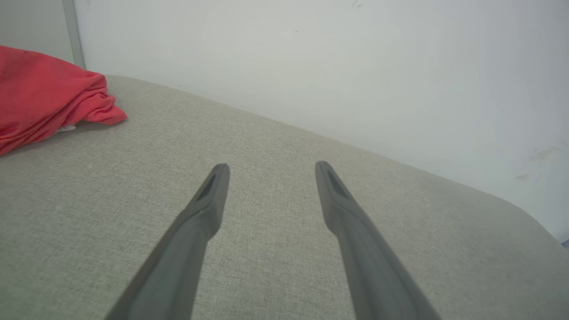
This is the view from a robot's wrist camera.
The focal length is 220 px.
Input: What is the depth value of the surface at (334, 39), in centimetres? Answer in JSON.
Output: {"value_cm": 51.3}
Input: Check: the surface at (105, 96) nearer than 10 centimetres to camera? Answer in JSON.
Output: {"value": false}
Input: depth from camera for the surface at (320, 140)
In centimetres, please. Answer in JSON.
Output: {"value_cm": 44.8}
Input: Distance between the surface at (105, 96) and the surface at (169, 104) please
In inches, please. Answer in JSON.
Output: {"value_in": 3.8}
